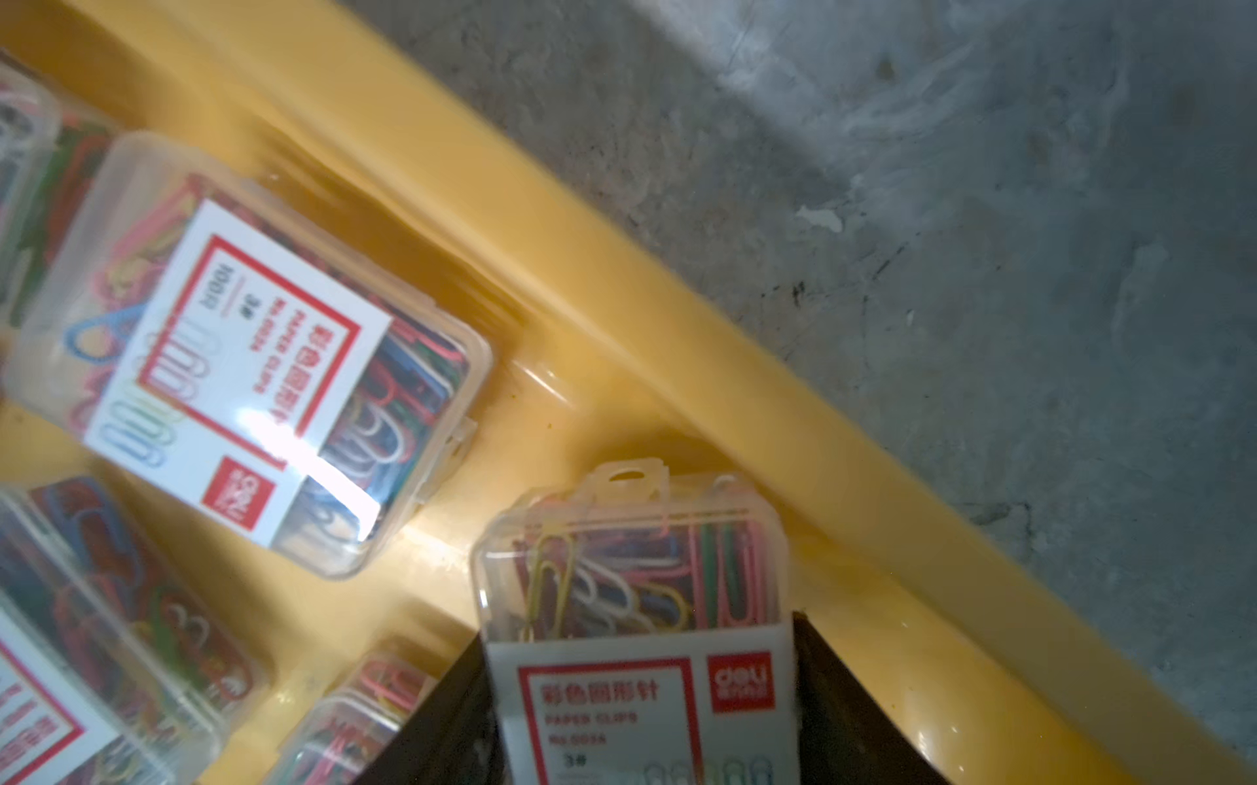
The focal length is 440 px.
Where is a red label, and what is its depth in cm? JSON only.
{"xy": [740, 674], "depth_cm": 7.3}
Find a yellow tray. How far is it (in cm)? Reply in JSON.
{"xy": [582, 364], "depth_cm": 10.1}
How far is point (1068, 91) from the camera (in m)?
0.104
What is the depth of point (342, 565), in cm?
8.4
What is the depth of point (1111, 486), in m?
0.119
